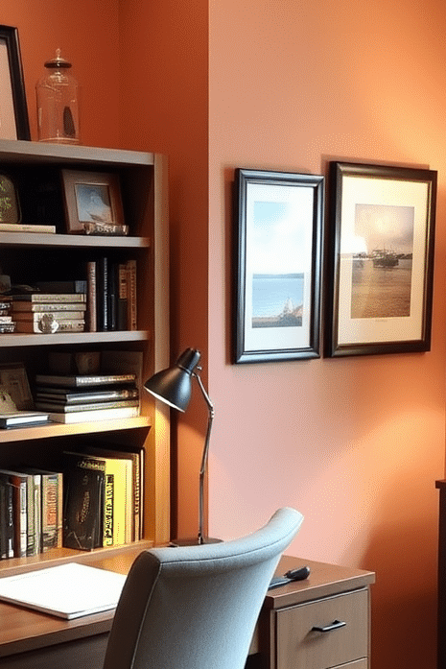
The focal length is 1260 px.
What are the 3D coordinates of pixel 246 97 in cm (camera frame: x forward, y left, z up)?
(337, -6, 61)

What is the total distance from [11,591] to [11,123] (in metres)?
1.17

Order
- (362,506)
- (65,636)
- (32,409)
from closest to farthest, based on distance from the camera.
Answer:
1. (65,636)
2. (32,409)
3. (362,506)

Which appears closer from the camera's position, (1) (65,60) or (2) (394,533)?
(1) (65,60)

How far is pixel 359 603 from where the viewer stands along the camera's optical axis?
299cm

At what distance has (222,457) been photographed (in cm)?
332

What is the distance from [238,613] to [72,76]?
157 cm

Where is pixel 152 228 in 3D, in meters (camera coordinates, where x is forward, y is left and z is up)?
(3.24, 0.18, 0.27)

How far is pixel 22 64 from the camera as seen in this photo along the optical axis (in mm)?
3264

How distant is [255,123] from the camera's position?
11.2 ft

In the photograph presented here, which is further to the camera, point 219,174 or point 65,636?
point 219,174

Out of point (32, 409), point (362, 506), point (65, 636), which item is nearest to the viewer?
point (65, 636)

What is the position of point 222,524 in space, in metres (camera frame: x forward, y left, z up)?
(3.34, 0.00, -0.51)

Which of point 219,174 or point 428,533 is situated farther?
point 428,533

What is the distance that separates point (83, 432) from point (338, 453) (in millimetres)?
907

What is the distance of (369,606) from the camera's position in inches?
119

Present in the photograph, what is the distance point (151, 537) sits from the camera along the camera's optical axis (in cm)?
328

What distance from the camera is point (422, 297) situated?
155 inches

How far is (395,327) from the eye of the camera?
12.6 feet

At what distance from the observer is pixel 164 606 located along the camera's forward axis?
2.10 m

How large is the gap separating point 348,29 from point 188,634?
2.08 metres

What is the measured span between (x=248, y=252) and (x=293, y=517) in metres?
1.04

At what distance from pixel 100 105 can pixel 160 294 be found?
0.60 m
